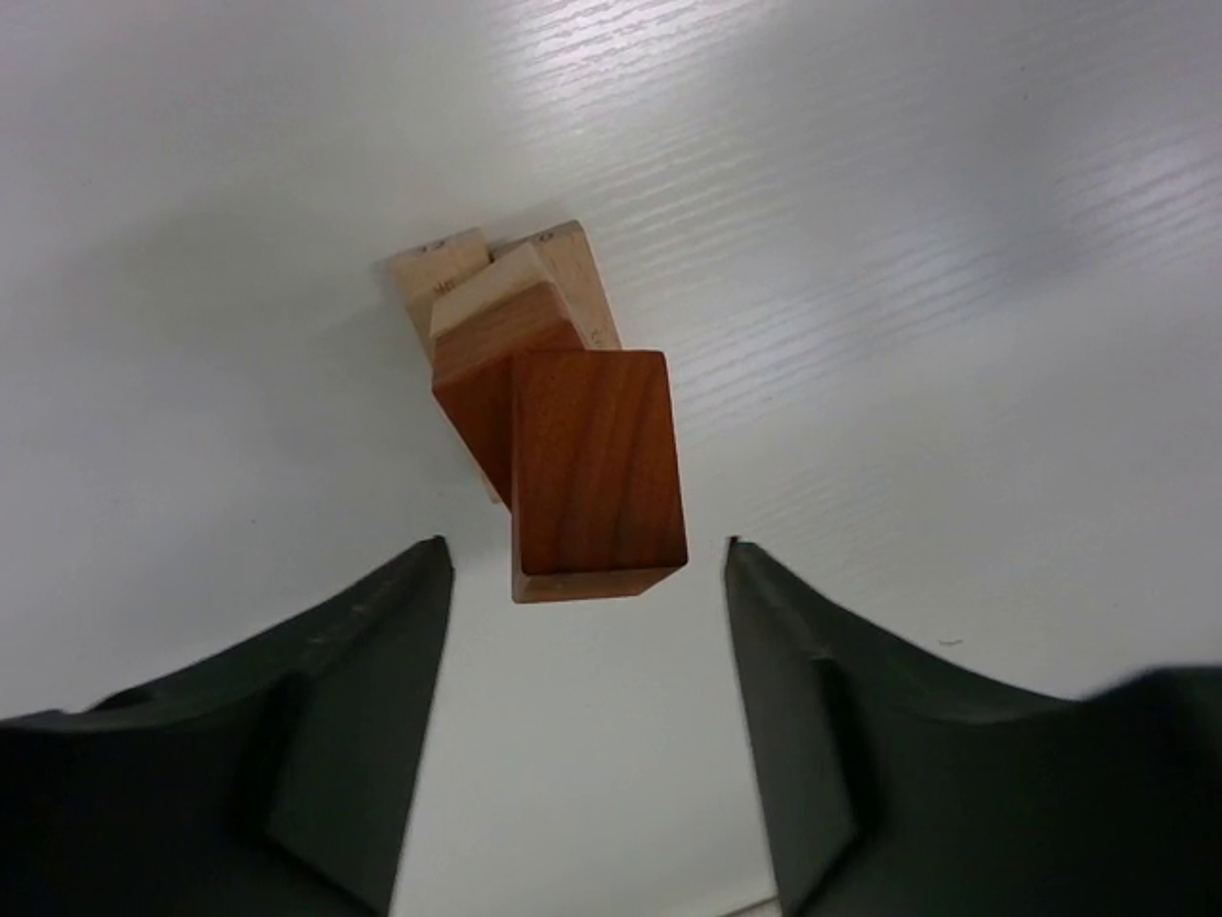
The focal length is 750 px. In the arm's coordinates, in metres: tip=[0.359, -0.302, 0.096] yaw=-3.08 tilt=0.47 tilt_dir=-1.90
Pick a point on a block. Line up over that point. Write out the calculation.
Block: at (600, 533)
Where the gripper would land: (584, 552)
Gap right in the picture ≈ 0.001 m
Gap up in the picture ≈ 0.013 m
Picture right, in the arm's axes = (cos(yaw), sin(yaw)) = (cos(-3.08), sin(-3.08)) = (-0.998, -0.062)
Picture up, in the arm's axes = (-sin(yaw), cos(yaw)) = (0.062, -0.998)
Move = gap right · picture right + gap up · picture up = 0.001 · (-0.998, -0.062) + 0.013 · (0.062, -0.998) = (0.000, -0.013) m
Target = tip + move = (0.359, -0.302) + (0.000, -0.013) = (0.359, -0.315) m
Distance to move = √(0.000² + (-0.013)²) = 0.013 m
Lined up before moving (within 0.02 m)? 0.013 < 0.02, so yes
